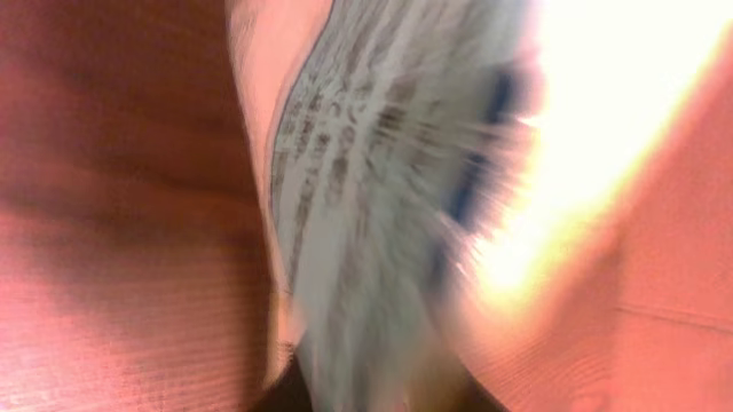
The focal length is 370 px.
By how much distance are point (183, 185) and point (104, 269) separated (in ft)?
0.135

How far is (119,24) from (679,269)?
0.696 meters

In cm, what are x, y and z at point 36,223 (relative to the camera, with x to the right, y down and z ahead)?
(-10.8, 0.6, 12.1)

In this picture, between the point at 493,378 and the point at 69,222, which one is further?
the point at 493,378

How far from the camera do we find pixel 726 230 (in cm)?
51.8

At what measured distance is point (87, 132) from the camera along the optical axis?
13.0 centimetres

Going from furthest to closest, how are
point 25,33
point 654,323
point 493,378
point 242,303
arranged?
point 654,323 → point 493,378 → point 242,303 → point 25,33

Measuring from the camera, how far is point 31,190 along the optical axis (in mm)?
120

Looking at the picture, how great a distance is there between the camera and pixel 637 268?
54.9cm

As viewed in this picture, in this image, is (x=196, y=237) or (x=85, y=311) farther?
(x=196, y=237)

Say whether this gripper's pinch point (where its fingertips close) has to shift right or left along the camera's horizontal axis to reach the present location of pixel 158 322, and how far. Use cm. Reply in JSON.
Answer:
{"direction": "left", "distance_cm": 8.0}

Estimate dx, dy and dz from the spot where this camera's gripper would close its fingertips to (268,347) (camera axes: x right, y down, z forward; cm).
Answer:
(-4.5, 3.3, 8.1)

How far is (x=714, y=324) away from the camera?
521 millimetres

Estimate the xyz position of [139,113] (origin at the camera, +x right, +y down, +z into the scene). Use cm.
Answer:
(-8.5, -3.5, 14.1)

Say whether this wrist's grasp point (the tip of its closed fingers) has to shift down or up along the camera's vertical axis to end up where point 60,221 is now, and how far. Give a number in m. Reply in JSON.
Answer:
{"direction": "up", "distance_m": 0.029}

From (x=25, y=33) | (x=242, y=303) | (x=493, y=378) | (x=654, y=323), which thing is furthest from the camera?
(x=654, y=323)

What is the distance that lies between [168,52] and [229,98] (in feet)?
0.094

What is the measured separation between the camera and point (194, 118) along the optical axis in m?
0.154

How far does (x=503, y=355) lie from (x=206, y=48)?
0.318m

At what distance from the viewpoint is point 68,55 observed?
0.126 m

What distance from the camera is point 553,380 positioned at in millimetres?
388

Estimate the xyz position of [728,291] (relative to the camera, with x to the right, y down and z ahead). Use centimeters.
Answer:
(51.2, 12.2, 51.7)

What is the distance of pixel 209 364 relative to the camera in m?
0.157

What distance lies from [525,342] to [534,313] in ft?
0.104

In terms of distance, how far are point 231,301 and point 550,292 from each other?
1.117ft

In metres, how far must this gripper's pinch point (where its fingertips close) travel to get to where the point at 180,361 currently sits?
0.097

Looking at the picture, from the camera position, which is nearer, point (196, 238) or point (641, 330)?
point (196, 238)
